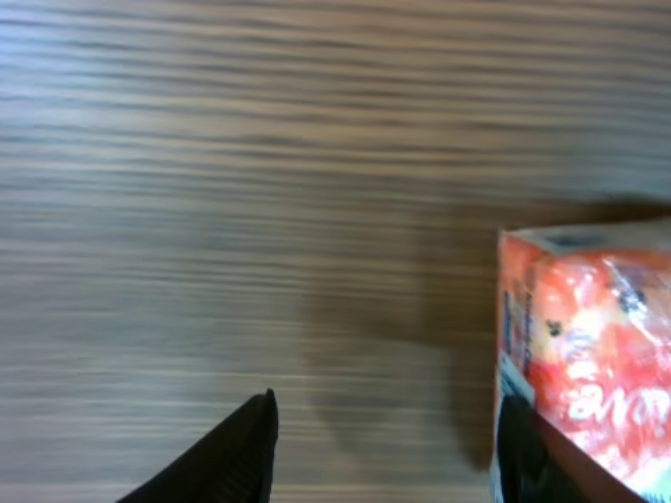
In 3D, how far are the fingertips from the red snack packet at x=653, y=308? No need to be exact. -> Approximately 0.06 metres.
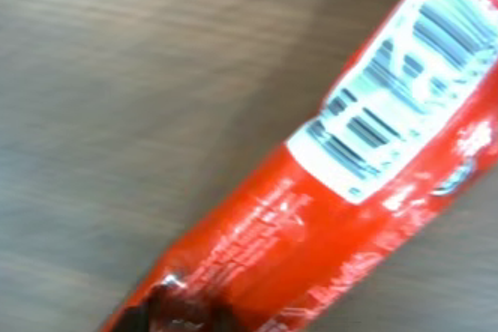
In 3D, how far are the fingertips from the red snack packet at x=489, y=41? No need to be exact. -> Approximately 0.07 metres.
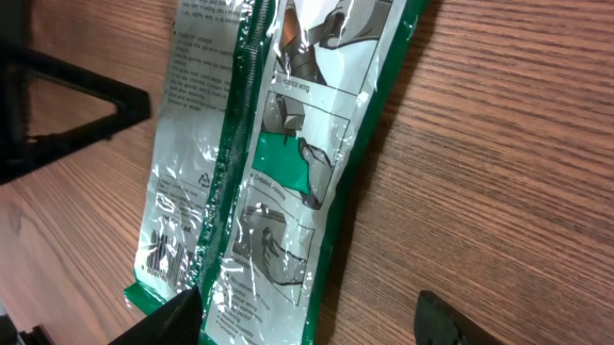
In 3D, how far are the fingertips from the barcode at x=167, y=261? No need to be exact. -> Approximately 0.14 metres.
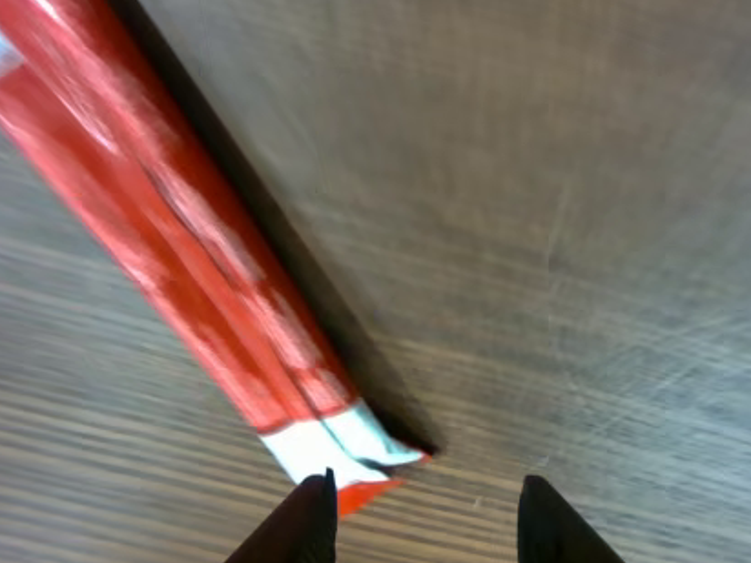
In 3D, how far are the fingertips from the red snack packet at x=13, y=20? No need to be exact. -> Approximately 0.10 metres.
